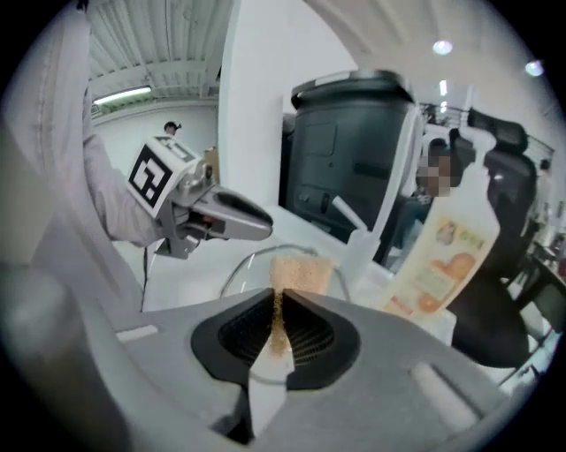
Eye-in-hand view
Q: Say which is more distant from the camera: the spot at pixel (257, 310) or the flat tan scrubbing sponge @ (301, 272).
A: the flat tan scrubbing sponge @ (301, 272)
